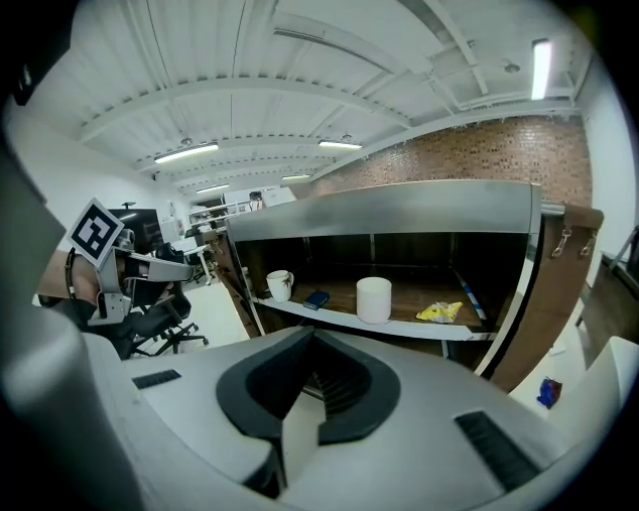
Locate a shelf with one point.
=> (407, 327)
